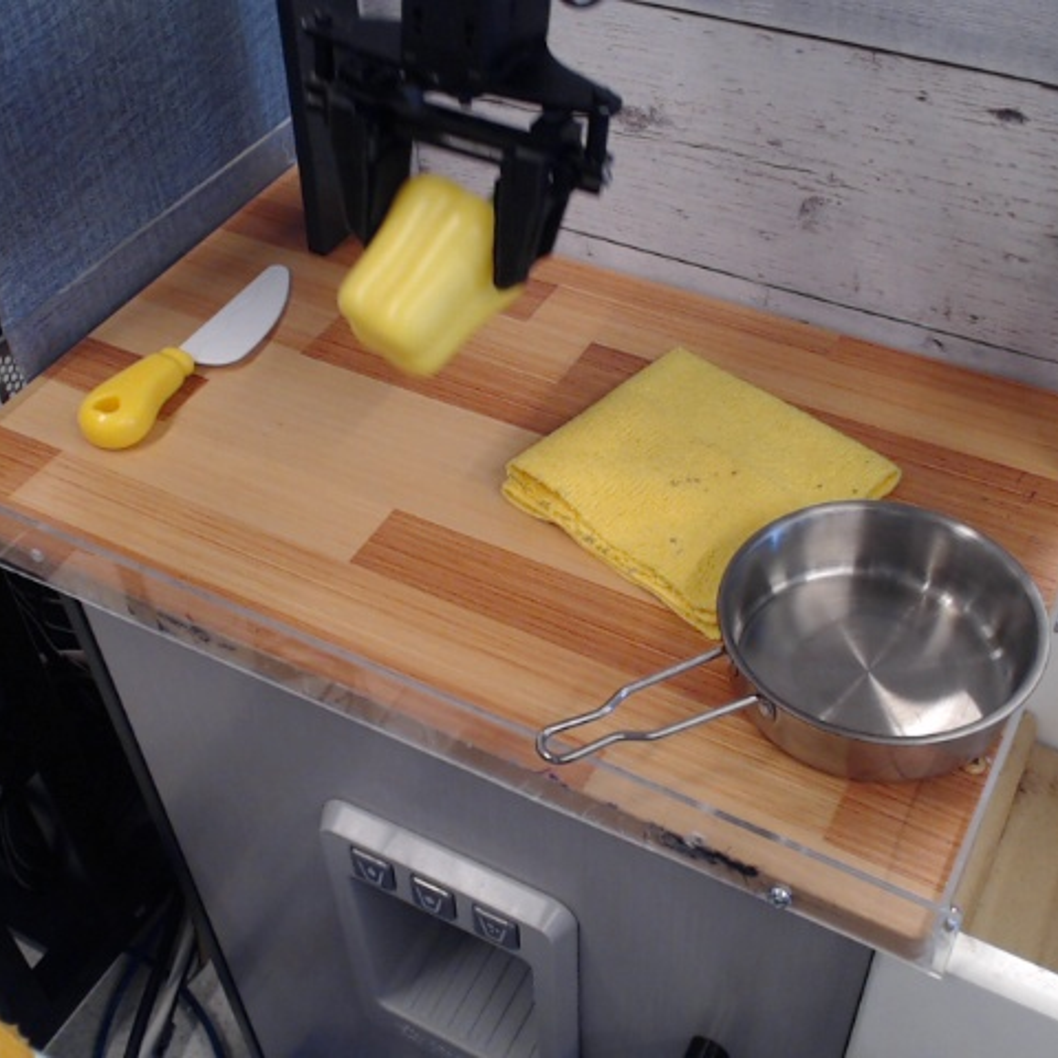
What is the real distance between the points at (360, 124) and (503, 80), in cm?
4.9
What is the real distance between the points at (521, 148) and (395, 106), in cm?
4.7
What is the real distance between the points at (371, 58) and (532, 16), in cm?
5.0
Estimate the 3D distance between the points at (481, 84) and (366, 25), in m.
0.050
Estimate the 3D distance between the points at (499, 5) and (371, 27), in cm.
5.2
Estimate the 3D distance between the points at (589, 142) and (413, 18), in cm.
6.2
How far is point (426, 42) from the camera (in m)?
0.390
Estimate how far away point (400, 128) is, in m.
0.421
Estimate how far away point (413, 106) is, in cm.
41.6
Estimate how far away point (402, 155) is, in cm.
44.4
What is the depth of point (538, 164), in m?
0.396
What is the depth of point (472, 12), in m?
0.378
